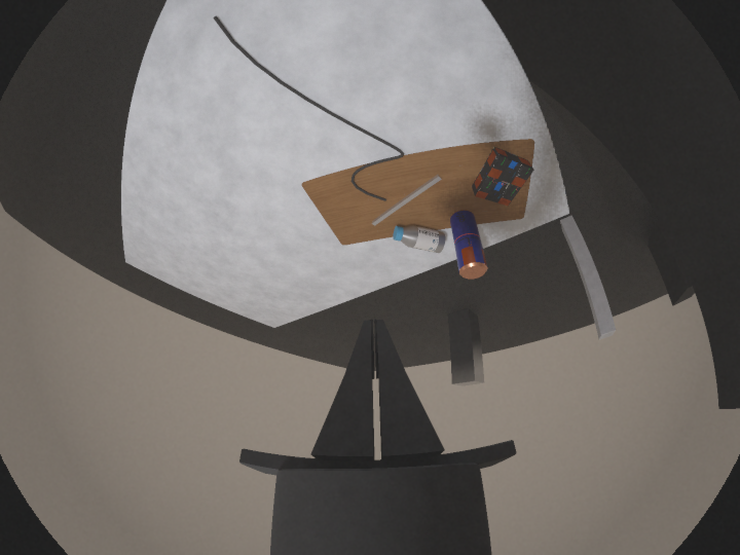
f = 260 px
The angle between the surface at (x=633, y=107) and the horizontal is 90 degrees.
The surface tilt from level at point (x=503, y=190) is 0 degrees.
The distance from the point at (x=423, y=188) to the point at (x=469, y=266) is 0.16 metres.
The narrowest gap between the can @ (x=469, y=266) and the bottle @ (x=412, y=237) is 0.02 metres.
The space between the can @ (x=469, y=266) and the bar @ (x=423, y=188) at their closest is 0.09 metres.
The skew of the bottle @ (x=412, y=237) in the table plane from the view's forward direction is 78 degrees.
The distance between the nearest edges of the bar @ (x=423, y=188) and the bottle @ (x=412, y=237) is 0.03 metres.
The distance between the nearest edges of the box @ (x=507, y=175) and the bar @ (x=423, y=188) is 0.06 metres.
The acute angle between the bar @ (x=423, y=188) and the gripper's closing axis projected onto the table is 48 degrees.
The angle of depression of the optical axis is 30 degrees.
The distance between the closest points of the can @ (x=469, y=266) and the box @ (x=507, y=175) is 0.06 metres.
